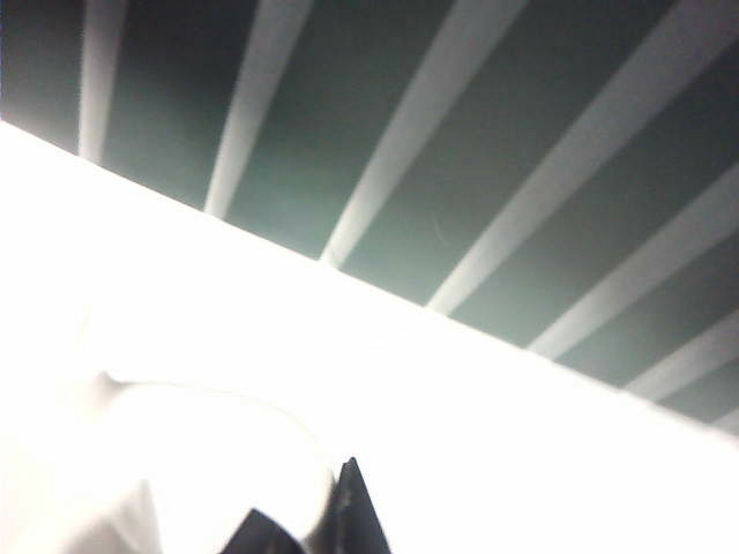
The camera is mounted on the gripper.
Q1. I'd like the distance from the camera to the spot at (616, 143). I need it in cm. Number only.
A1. 24.8

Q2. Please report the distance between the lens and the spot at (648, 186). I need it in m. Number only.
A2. 0.260

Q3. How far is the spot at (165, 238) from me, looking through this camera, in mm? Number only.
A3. 325

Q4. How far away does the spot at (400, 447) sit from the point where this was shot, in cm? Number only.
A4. 34.4

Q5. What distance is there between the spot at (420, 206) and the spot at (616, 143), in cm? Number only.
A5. 10.0

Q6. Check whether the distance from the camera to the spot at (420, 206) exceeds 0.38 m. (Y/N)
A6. N

